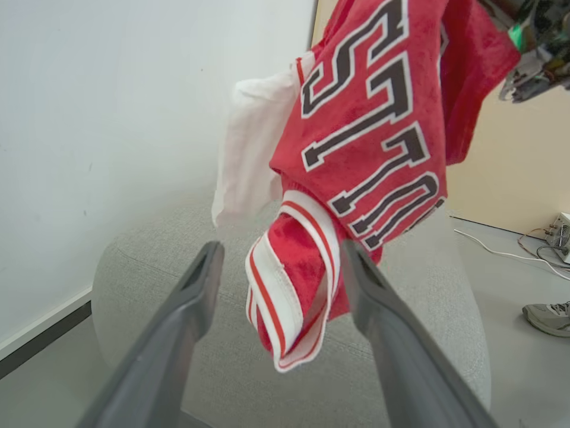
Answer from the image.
Estimate the camera's range to pixel column 40, row 41. Use inches. Format: JSON Answer: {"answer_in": 17.2}
Depth check: which is nearer the camera, pixel column 536, row 119 or pixel column 104, row 327? Format: JSON Answer: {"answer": "pixel column 104, row 327"}
Say the depth of pixel column 163, row 49. Use inches. Format: JSON Answer: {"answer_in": 26.3}
Estimate how far from the lens pixel column 542, row 229 is. Use inches. Format: JSON Answer: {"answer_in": 53.4}
